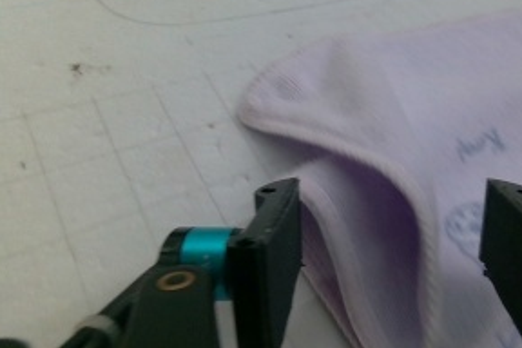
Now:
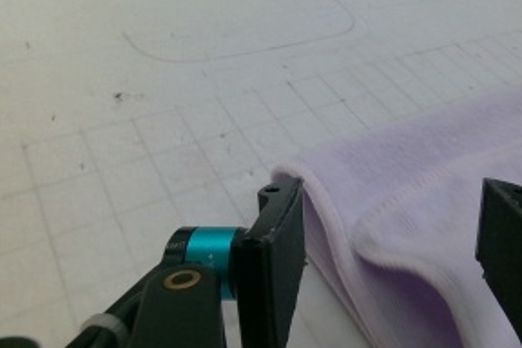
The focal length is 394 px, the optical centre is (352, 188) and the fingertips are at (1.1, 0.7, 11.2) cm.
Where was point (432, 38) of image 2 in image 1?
[461, 7]
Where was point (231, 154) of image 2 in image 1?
[221, 152]
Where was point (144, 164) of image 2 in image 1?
[107, 163]
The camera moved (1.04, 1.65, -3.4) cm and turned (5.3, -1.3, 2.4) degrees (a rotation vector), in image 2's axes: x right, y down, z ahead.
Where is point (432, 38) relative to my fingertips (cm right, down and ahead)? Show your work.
In image 1: (461, 7)
Lens distortion: small
Corrected for the turn = (461, 7) rotated by (-5.3, 1.3, -2.4) degrees = (460, 44)
Disparity in x = 460 - 432 = 28 px
Pixels from centre = 460 - 352 = 108 px
Depth = (focal length · move right - pixels from centre · move ahead) / disparity = (394 · 1.04 - 108 · (-3.4)) / 28 = (409.76 - (-367.2)) / 28 = 776.96 / 28 = 27.7 cm
Right of the camera = (x - centre x) · depth / focal length = (432 - 352) · 27.7 / 394 = 5.6 cm
Down from the camera = (y - centre y) · depth / focal length = (38 - 188) · 27.7 / 394 = -10.5 cm
From the fingertips = (right, down, depth) - fingertips = (5.6, -10.5, 27.7) - (1.1, 0.7, 11.2) = (4.5, -11.2, 16.5) cm
If I closed now, would that point be between the fingertips? no
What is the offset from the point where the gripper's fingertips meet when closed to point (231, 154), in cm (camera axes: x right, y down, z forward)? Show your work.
In image 1: (221, 152)
Lens distortion: small
Corrected for the turn = (221, 152) rotated by (-5.3, 1.3, -2.4) degrees = (231, 194)
Disparity in y = 194 - 154 = 40 px
Pixels from centre = 194 - 188 = 6 px
Depth = (focal length · move down - pixels from centre · move ahead) / disparity = (394 · 1.65 - 6 · (-3.4)) / 40 = (650.1 - (-20.4)) / 40 = 670.5 / 40 = 16.8 cm
Right of the camera = (x - centre x) · depth / focal length = (231 - 352) · 16.8 / 394 = -5.2 cm
Down from the camera = (y - centre y) · depth / focal length = (154 - 188) · 16.8 / 394 = -1.4 cm
From the fingertips = (right, down, depth) - fingertips = (-5.2, -1.4, 16.8) - (1.1, 0.7, 11.2) = (-6.3, -2.1, 5.6) cm
If I closed now, would that point be between the fingertips? no
